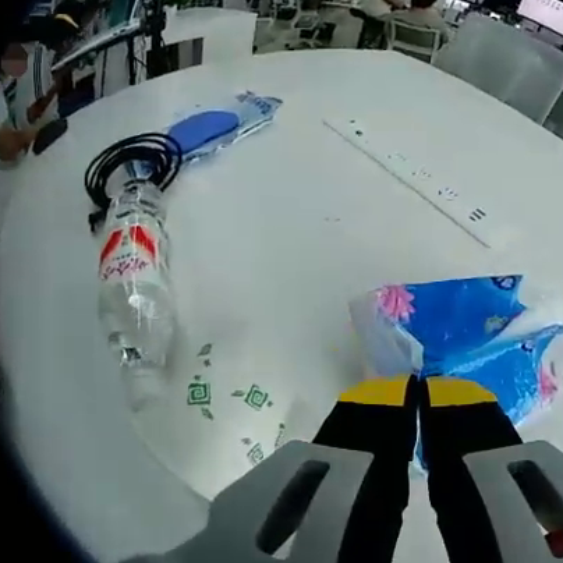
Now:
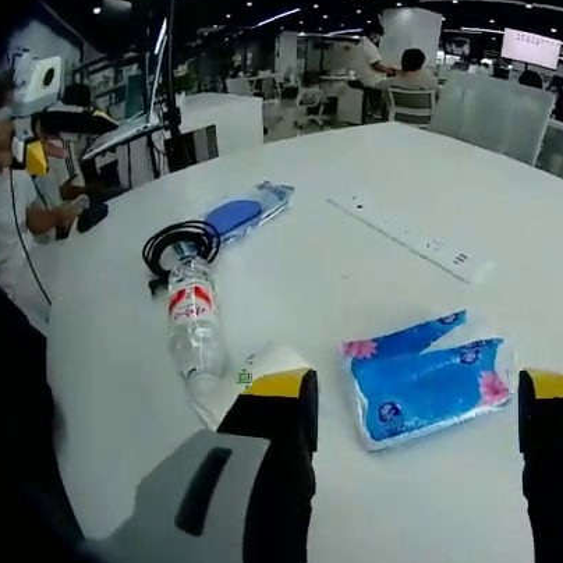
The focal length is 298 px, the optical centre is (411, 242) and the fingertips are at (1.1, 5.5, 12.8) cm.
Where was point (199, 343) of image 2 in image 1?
[138, 317]
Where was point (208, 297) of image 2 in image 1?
[152, 243]
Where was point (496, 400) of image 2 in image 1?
[544, 399]
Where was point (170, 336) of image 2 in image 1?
[99, 295]
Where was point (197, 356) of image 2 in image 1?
[134, 335]
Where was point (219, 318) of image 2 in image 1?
[166, 274]
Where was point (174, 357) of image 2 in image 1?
[104, 322]
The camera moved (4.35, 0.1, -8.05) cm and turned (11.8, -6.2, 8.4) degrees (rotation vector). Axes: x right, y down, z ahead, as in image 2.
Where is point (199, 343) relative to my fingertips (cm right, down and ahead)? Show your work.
Same point in image 1: (138, 317)
Lens distortion: large, but it has little effect on this depth
With the camera's turn undone = (138, 317) rotated by (-11.8, 6.2, -8.4) degrees = (190, 415)
Shift in y = 415 - 343 = 72 px
Pixels from centre = 415 - 242 = 173 px
Depth = (focal length * move down - pixels from centre * move ahead) / shift = (298 * 0.1 - 173 * (-8.05)) / 72 = (29.8 - (-1392.65)) / 72 = 1422.45 / 72 = 19.8 cm
Right of the camera ~ -18.4 cm
Down from the camera ~ 8.7 cm
From the fingertips = (right, down, depth) - fingertips = (-18.4, 8.7, 19.8) - (1.1, 5.5, 12.8) = (-19.5, 3.2, 7.0) cm
Between the fingers? no
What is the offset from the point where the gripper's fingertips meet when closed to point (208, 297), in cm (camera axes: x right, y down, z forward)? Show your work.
Same point in image 1: (152, 243)
Lens distortion: too large to triangulate
Estimated depth ~ 23.3 cm
Right of the camera ~ -19.6 cm
Down from the camera ~ 5.3 cm
From the fingertips = (right, down, depth) - fingertips = (-19.6, 5.3, 23.3) - (1.1, 5.5, 12.8) = (-20.7, -0.2, 10.5) cm
Between the fingers? no
